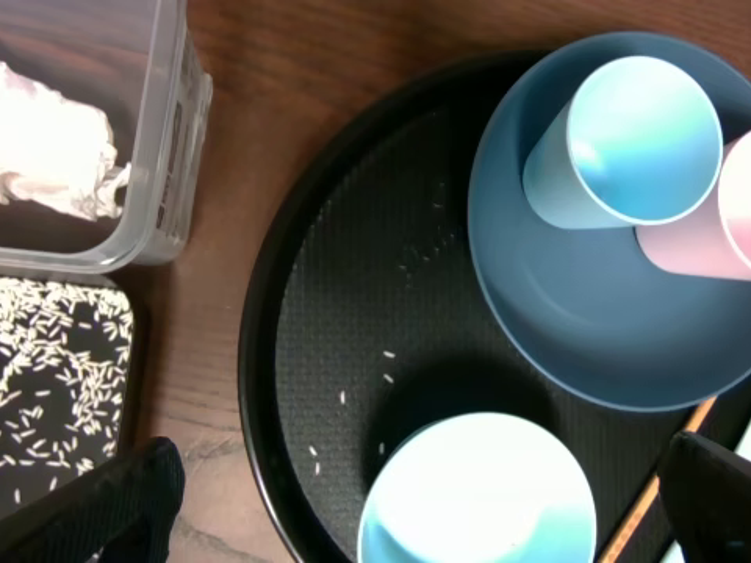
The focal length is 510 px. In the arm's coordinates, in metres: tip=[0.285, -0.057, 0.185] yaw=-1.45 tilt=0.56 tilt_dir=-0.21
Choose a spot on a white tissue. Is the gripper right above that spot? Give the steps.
White tissue: pixel (41, 154)
Spot straight below the gripper: (351, 366)
Offset right in the picture ≈ -0.148 m
Offset up in the picture ≈ 0.102 m
Picture right, in the arm's axes = (cos(yaw), sin(yaw)) = (cos(-1.45), sin(-1.45)) = (0.121, -0.993)
Picture up, in the arm's axes = (-sin(yaw), cos(yaw)) = (0.993, 0.121)
Move = offset right × picture right + offset up × picture up = -0.148 × (0.121, -0.993) + 0.102 × (0.993, 0.121) = (0.083, 0.159) m
New position = tip + move = (0.285, -0.057) + (0.083, 0.159) = (0.368, 0.102) m
Length of the move = √(0.083² + 0.159²) = 0.179 m
Lined up (within 0.02 m)? 0.179 ≥ 0.02, so no
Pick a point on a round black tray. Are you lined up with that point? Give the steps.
Round black tray: pixel (365, 291)
Spot straight below the gripper: (351, 366)
Offset right in the picture ≈ 0.007 m
Offset up in the picture ≈ 0.042 m
Picture right, in the arm's axes = (cos(yaw), sin(yaw)) = (cos(-1.45), sin(-1.45)) = (0.121, -0.993)
Picture up, in the arm's axes = (-sin(yaw), cos(yaw)) = (0.993, 0.121)
Move = offset right × picture right + offset up × picture up = 0.007 × (0.121, -0.993) + 0.042 × (0.993, 0.121) = (0.043, -0.002) m
New position = tip + move = (0.285, -0.057) + (0.043, -0.002) = (0.328, -0.059) m
Length of the move = √(0.043² + (-0.002)²) = 0.043 m
Lined up (within 0.02 m)? 0.043 ≥ 0.02, so no
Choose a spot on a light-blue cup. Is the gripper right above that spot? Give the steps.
Light-blue cup: pixel (623, 164)
Spot straight below the gripper: (351, 366)
Offset right in the picture ≈ 0.141 m
Offset up in the picture ≈ 0.112 m
Picture right, in the arm's axes = (cos(yaw), sin(yaw)) = (cos(-1.45), sin(-1.45)) = (0.121, -0.993)
Picture up, in the arm's axes = (-sin(yaw), cos(yaw)) = (0.993, 0.121)
Move = offset right × picture right + offset up × picture up = 0.141 × (0.121, -0.993) + 0.112 × (0.993, 0.121) = (0.128, -0.126) m
New position = tip + move = (0.285, -0.057) + (0.128, -0.126) = (0.413, -0.183) m
Length of the move = √(0.128² + (-0.126)²) = 0.180 m
Lined up (within 0.02 m)? 0.180 ≥ 0.02, so no
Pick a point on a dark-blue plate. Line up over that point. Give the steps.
Dark-blue plate: pixel (646, 337)
Spot straight below the gripper: (351, 366)
Offset right in the picture ≈ 0.175 m
Offset up in the picture ≈ 0.018 m
Picture right, in the arm's axes = (cos(yaw), sin(yaw)) = (cos(-1.45), sin(-1.45)) = (0.121, -0.993)
Picture up, in the arm's axes = (-sin(yaw), cos(yaw)) = (0.993, 0.121)
Move = offset right × picture right + offset up × picture up = 0.175 × (0.121, -0.993) + 0.018 × (0.993, 0.121) = (0.039, -0.172) m
New position = tip + move = (0.285, -0.057) + (0.039, -0.172) = (0.324, -0.229) m
Length of the move = √(0.039² + (-0.172)²) = 0.176 m
Lined up already (within 0.02 m)? 0.176 ≥ 0.02, so no
